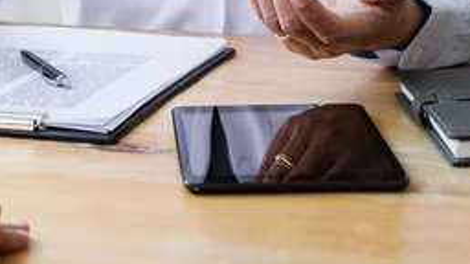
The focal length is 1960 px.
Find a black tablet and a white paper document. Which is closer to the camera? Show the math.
Black tablet: pixel (283, 149), depth: about 151.0 cm
White paper document: pixel (24, 88), depth: about 167.2 cm
Depths: 151.0 < 167.2
Answer: black tablet
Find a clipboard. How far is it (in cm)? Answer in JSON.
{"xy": [19, 118], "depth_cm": 158.0}
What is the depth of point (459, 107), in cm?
155.6
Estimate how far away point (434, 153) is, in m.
1.520
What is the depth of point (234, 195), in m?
1.438
